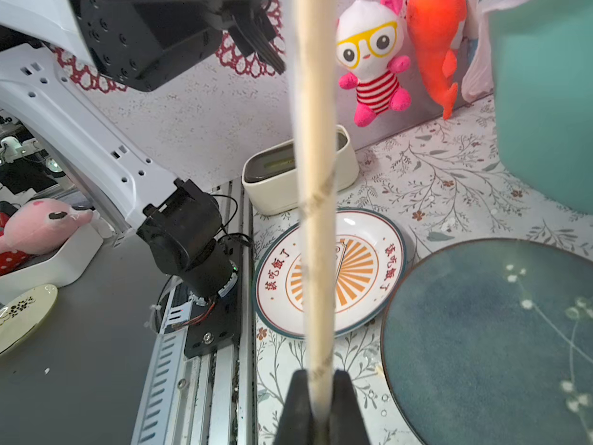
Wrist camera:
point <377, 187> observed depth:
0.522 m.
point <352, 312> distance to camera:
0.353 m.
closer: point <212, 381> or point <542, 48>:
Point <542, 48>.
